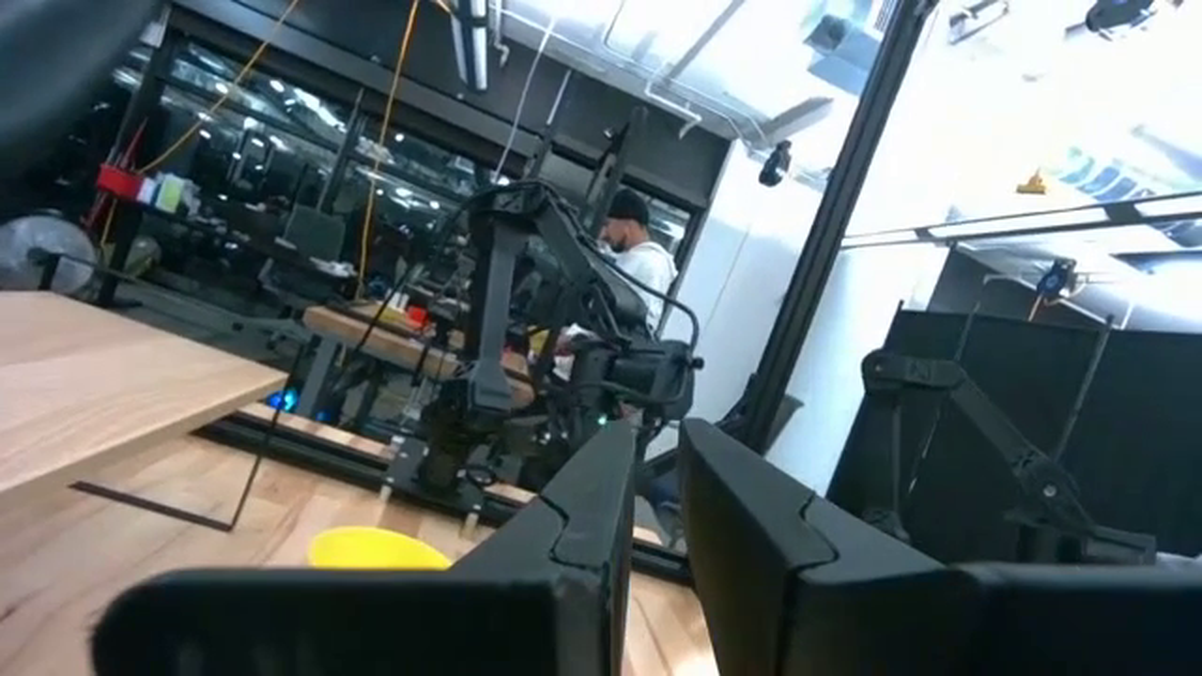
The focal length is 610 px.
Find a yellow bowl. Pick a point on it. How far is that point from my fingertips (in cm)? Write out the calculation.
Where the fingertips would meet: pixel (661, 450), depth ≈ 11.0 cm
Yellow bowl: pixel (361, 547), depth ≈ 50.3 cm
Forward = object depth − fingertip depth = 50.3 − 11.0 = 39.3 cm
Right of the fingertips ≈ -21.2 cm
Down from the fingertips ≈ 15.0 cm
Total distance = √(forward² + right² + down²) = √(39.3² + (-21.2)² + 15.0²) = 47.1 cm
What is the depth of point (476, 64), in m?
4.197
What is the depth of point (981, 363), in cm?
231.0
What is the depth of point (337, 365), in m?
2.053
